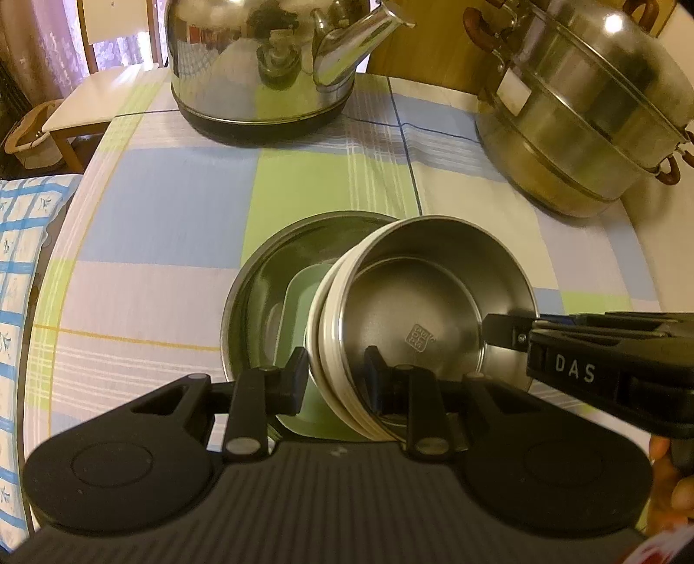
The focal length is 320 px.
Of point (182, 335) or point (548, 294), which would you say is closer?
point (182, 335)

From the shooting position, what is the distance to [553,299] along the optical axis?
30.6 centimetres

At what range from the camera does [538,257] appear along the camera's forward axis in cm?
32.8

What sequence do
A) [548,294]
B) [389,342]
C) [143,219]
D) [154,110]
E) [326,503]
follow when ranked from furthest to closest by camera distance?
1. [154,110]
2. [548,294]
3. [143,219]
4. [389,342]
5. [326,503]

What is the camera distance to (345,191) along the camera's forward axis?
0.324 meters

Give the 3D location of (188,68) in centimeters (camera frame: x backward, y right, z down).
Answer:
(-24.7, -14.8, -20.3)

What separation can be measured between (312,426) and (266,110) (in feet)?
0.945

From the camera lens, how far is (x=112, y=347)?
21.8 cm

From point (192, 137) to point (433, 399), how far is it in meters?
0.367

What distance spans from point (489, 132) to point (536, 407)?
390mm

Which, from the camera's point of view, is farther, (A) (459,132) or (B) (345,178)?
(A) (459,132)

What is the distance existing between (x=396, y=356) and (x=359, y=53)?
240 mm

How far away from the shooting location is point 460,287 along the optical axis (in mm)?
183

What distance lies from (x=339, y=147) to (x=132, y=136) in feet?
0.852

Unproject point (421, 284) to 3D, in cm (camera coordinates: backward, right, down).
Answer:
(-18.3, 4.8, 0.6)

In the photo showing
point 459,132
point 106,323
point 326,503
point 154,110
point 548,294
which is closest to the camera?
point 326,503

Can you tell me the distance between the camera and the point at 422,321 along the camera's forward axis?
7.05 inches

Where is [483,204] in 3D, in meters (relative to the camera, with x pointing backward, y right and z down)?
(-0.347, 0.171, -0.081)

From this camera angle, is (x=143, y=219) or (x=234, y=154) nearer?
(x=143, y=219)

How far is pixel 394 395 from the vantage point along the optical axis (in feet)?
0.322

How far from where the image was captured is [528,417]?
6.3 centimetres

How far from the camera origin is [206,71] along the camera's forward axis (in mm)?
247

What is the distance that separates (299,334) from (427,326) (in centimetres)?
11.0
